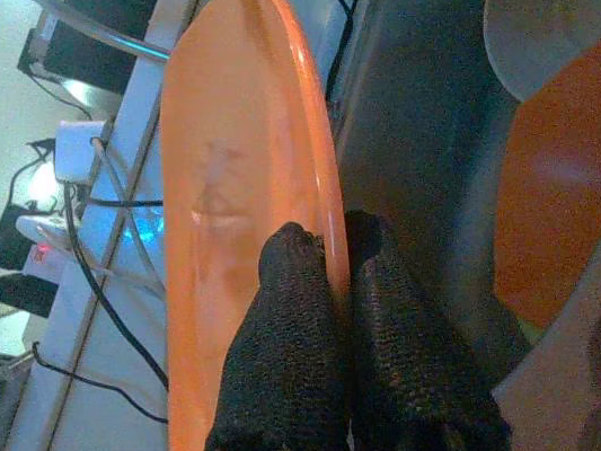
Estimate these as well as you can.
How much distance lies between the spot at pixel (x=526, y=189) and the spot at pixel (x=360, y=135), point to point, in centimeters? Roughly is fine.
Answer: 19 centimeters
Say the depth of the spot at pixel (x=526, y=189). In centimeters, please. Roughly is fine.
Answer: 34 centimeters
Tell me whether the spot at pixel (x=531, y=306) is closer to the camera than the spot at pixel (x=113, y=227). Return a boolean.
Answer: true
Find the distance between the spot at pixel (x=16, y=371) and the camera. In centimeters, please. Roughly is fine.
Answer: 48 centimeters
